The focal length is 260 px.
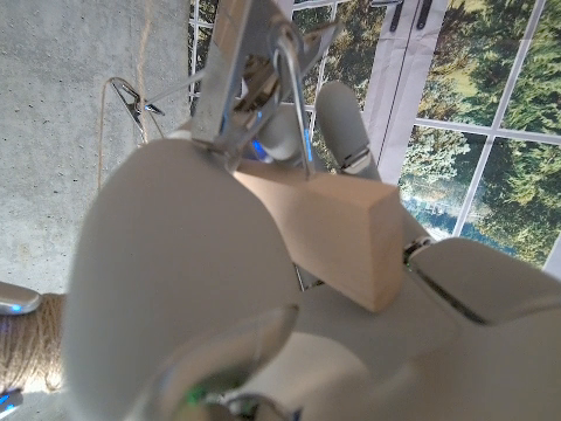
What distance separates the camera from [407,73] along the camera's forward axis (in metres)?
0.476

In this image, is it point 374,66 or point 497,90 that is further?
point 374,66

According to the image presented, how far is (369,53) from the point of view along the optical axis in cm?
51.5

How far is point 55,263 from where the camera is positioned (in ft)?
2.624

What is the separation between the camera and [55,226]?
0.778 m

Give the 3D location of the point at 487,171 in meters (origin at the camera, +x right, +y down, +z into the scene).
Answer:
(0.334, -0.057, 0.421)

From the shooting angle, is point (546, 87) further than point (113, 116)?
No

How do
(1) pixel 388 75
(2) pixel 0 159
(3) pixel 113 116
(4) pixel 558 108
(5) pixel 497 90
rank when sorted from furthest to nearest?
(3) pixel 113 116 > (2) pixel 0 159 > (1) pixel 388 75 > (5) pixel 497 90 > (4) pixel 558 108

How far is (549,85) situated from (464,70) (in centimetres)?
10.9

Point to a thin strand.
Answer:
[99, 146]

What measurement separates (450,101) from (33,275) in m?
1.124

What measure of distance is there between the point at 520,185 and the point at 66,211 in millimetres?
1090

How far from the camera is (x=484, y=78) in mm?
412

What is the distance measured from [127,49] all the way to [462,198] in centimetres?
95.9

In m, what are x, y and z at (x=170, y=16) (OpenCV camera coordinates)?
(-0.362, -0.582, 0.866)

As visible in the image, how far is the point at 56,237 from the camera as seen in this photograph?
0.787m

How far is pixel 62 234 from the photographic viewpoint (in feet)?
2.609

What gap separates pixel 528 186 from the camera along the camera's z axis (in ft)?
1.287
